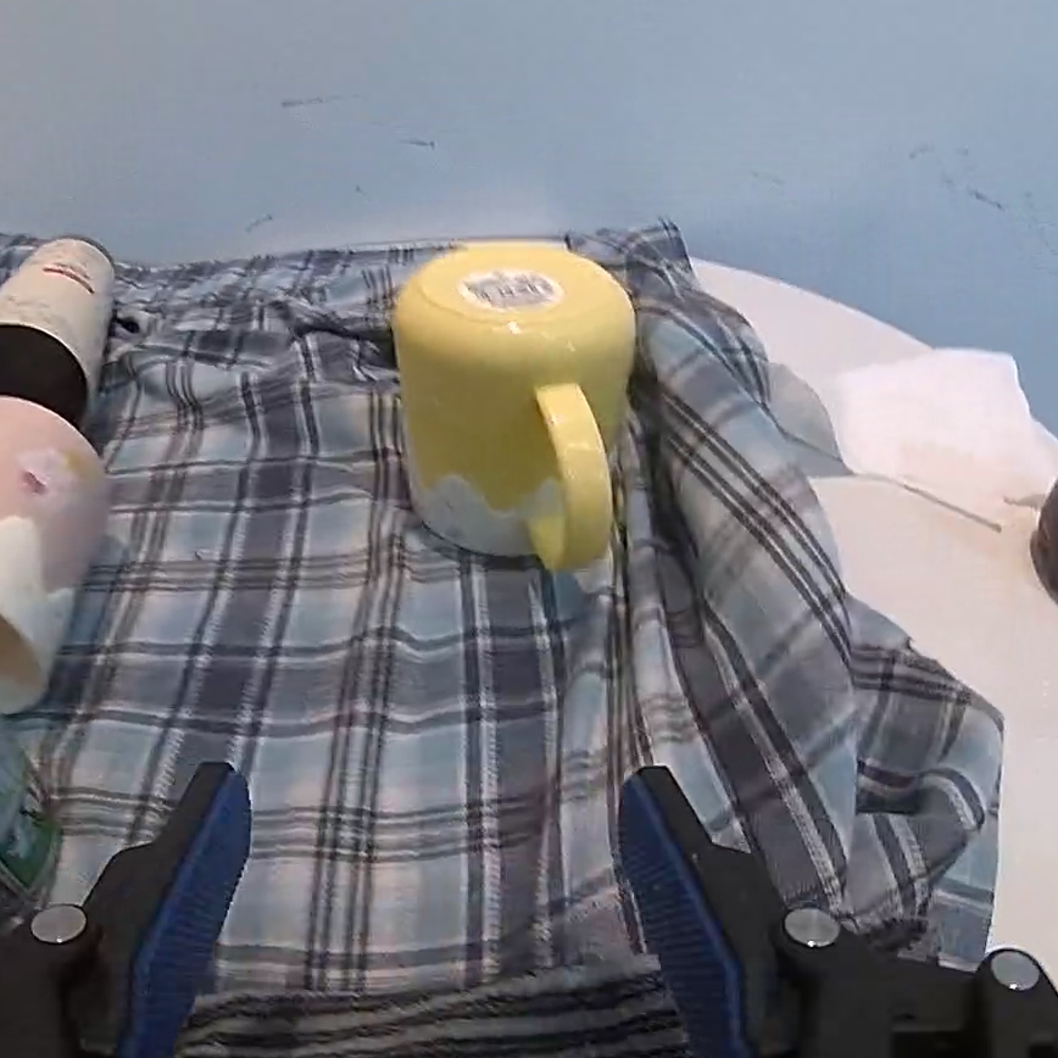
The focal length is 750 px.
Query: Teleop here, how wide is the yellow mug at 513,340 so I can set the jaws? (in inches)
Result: I'd say 3.0 in.
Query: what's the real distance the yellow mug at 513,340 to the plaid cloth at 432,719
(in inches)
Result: About 4.7 in, straight-line.
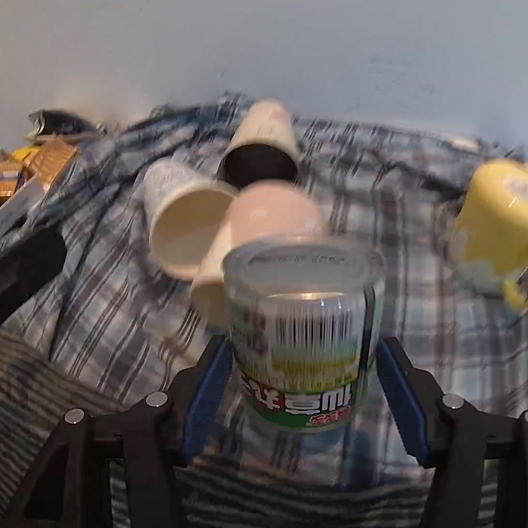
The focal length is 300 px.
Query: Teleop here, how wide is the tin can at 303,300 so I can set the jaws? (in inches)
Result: I'd say 2.1 in.
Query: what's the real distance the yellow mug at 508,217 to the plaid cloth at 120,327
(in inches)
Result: About 13.1 in, straight-line.
